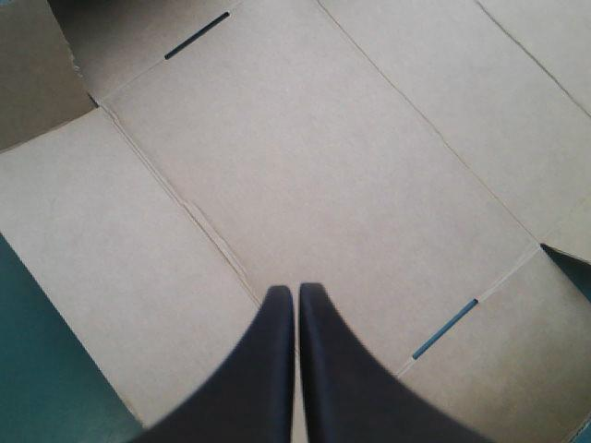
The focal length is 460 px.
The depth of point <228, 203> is 0.333 m.
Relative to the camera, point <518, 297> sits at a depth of 0.325 m.
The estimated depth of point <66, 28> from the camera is 0.360 m.
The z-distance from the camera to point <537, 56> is 0.365 m.
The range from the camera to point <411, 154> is 0.344 m.
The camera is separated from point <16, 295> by 0.317 m.
